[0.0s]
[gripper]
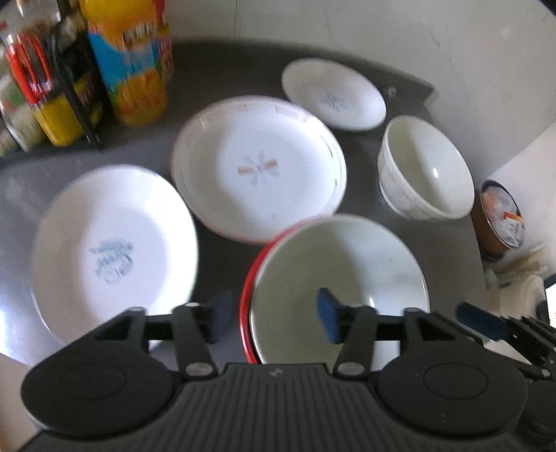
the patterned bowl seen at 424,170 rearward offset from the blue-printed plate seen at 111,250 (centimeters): 11
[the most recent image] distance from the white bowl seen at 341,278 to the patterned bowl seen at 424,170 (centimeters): 25
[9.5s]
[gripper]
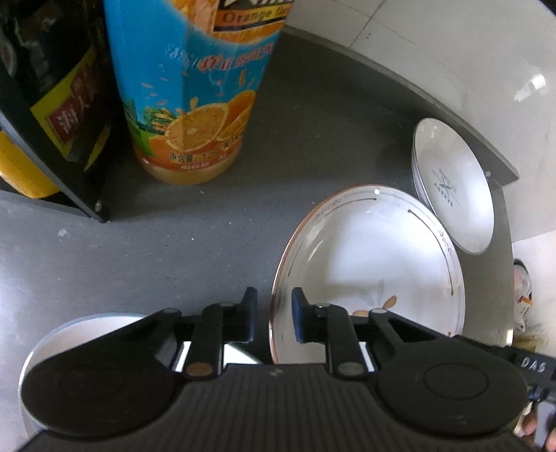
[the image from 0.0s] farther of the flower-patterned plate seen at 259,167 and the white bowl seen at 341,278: flower-patterned plate
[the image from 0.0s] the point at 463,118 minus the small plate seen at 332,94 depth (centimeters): 10
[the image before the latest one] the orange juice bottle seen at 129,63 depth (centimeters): 20
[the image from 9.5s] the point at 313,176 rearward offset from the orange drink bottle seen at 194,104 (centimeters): 12
